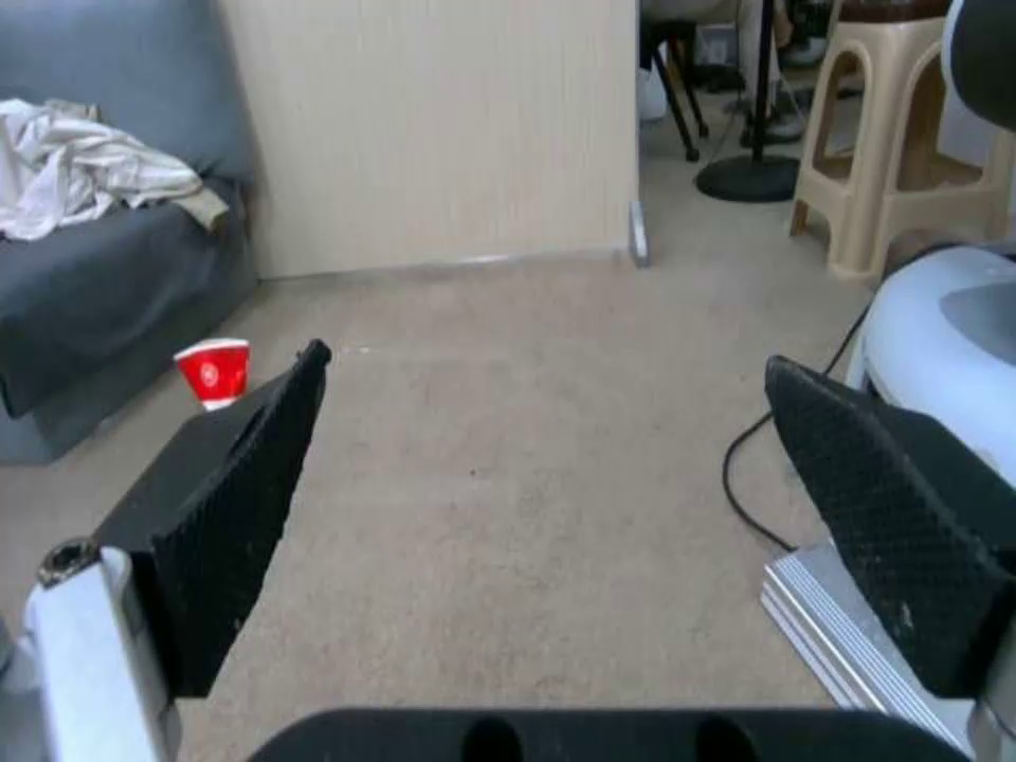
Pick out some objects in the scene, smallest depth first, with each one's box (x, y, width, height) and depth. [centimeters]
gray sofa: [0, 0, 256, 462]; 103.8 cm
red paper cup: [174, 339, 76, 72]; 108.0 cm
beige plastic stool: [791, 0, 222, 278]; 110.6 cm
white cloth: [0, 99, 202, 141]; 117.9 cm
beige partition panel: [221, 0, 416, 277]; 143.6 cm
black round stand base: [695, 156, 104, 47]; 175.1 cm

